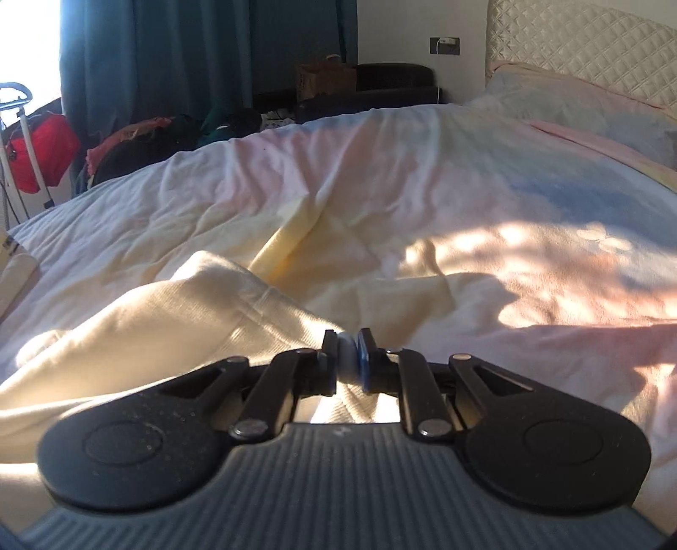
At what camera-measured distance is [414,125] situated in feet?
1.85

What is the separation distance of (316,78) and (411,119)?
91.2 centimetres

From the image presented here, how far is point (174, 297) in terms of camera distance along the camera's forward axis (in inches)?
6.01

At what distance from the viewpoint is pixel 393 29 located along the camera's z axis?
50.70 inches

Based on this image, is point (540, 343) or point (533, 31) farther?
point (533, 31)

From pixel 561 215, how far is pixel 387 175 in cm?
22.7

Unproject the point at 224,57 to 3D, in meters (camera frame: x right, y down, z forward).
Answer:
(-0.588, -1.010, 1.230)

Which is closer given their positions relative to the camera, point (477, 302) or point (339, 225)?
point (477, 302)

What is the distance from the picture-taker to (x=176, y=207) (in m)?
0.36

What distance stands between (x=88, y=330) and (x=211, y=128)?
110.0 cm

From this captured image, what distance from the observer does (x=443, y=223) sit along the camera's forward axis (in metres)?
0.31

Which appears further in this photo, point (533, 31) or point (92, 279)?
point (533, 31)

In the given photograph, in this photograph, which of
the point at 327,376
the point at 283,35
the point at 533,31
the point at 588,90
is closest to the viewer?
the point at 327,376

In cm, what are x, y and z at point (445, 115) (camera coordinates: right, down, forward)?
(22.9, -33.3, 63.3)

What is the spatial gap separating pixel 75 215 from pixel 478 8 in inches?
56.91

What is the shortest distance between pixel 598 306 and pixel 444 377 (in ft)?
0.68

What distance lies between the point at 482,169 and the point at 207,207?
0.38m

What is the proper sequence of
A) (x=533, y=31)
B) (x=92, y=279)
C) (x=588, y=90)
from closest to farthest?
1. (x=92, y=279)
2. (x=588, y=90)
3. (x=533, y=31)

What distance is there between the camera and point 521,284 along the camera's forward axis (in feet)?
0.75

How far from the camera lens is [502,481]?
40mm

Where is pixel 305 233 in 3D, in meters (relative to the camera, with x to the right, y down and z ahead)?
(-0.035, -0.027, 0.285)

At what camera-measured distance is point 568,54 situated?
646 millimetres

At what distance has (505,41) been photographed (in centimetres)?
80.3
